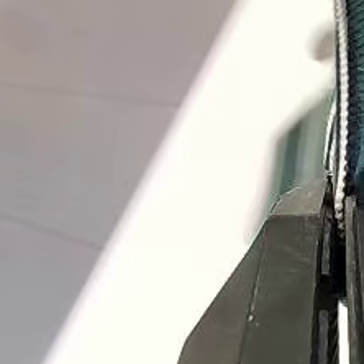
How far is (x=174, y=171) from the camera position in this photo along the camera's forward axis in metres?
0.521

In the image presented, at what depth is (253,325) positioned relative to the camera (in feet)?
0.203

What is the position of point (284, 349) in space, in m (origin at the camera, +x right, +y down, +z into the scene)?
(0.012, 0.020, 0.058)

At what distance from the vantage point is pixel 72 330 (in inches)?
20.23

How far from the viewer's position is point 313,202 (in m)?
0.077

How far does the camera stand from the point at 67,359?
0.503m

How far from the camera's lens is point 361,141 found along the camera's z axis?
0.260 feet

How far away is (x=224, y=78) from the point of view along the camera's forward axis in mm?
539

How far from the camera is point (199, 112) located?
538 millimetres

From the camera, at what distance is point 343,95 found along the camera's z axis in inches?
3.19
